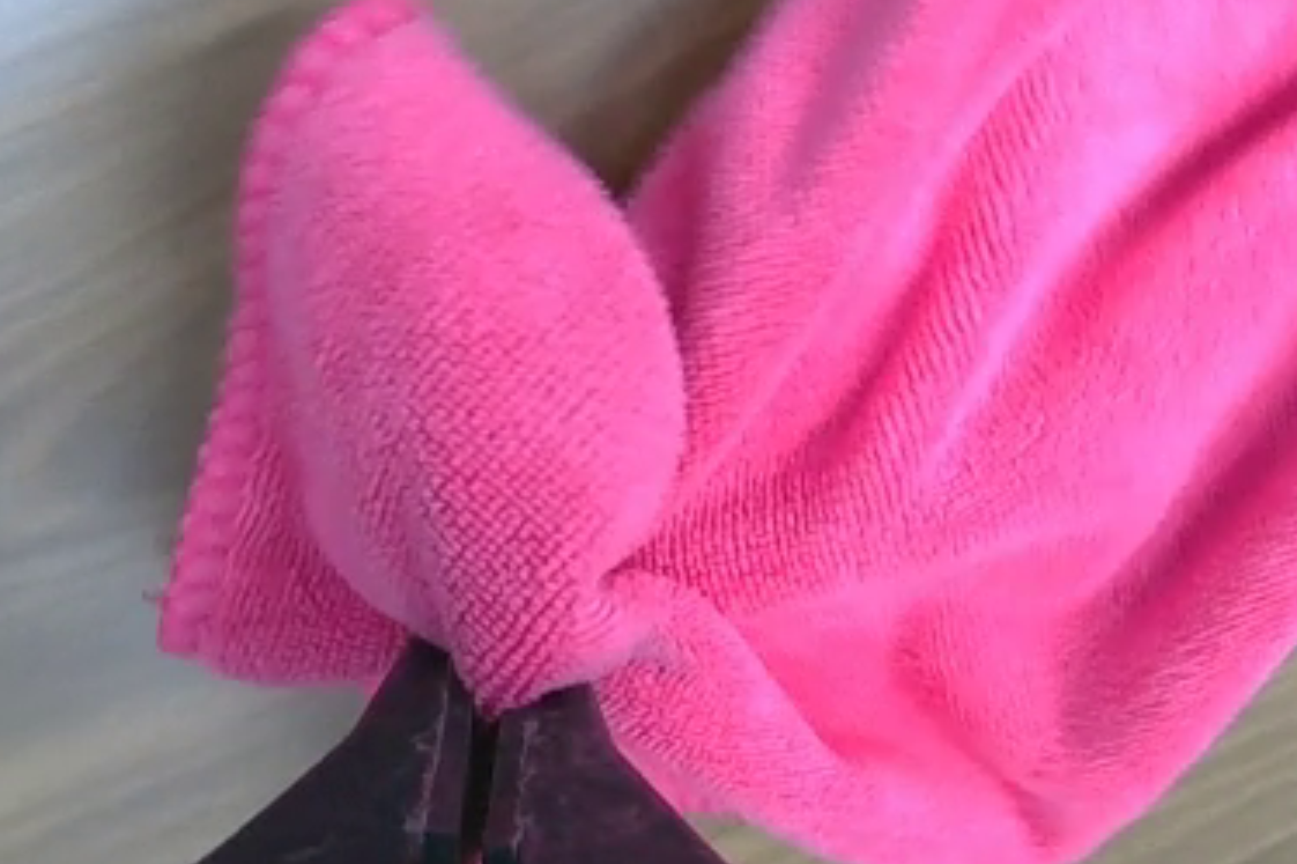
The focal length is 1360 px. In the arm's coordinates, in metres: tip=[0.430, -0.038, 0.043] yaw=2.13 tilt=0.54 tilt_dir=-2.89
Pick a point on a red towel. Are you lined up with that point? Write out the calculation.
Red towel: at (1142, 268)
Going straight down, the gripper lands at: (472, 558)
Offset right in the image ≈ 0.082 m
Offset up in the image ≈ 0.035 m
Image right, in the arm's axes = (cos(yaw), sin(yaw)) = (cos(2.13), sin(2.13)) = (-0.531, 0.848)
Image up, in the arm's axes = (-sin(yaw), cos(yaw)) = (-0.848, -0.531)
Move = offset right * image right + offset up * image up = 0.082 * (-0.531, 0.848) + 0.035 * (-0.848, -0.531) = (-0.073, 0.051) m
New position = tip + move = (0.430, -0.038) + (-0.073, 0.051) = (0.357, 0.013) m
Length of the move = sqrt((-0.073)^2 + 0.051^2) = 0.089 m
Lined up (within 0.02 m)? 0.089 >= 0.02, so no
